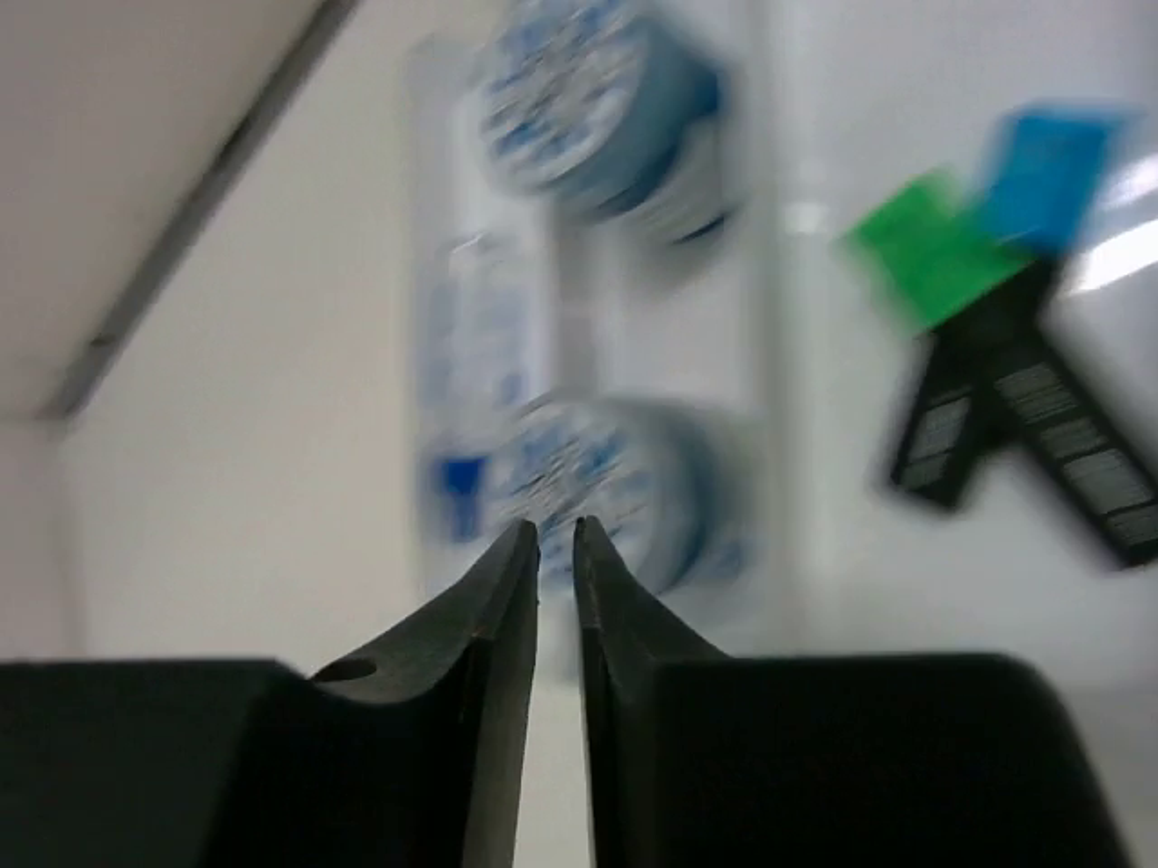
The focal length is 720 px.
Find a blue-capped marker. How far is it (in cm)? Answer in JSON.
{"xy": [1050, 154], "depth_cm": 17.4}
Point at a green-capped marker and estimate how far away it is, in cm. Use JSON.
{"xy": [932, 245], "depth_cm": 19.4}
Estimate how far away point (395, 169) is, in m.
0.372
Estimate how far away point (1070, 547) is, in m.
0.179
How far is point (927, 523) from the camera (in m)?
0.202
